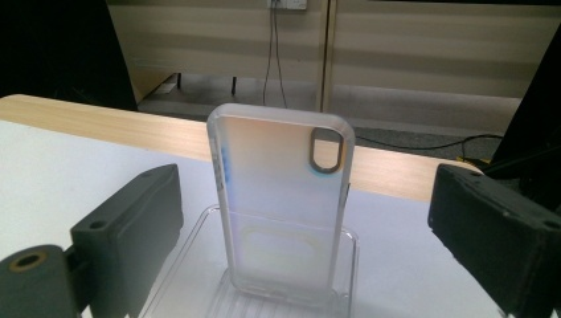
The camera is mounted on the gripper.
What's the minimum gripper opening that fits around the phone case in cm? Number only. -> 7.5
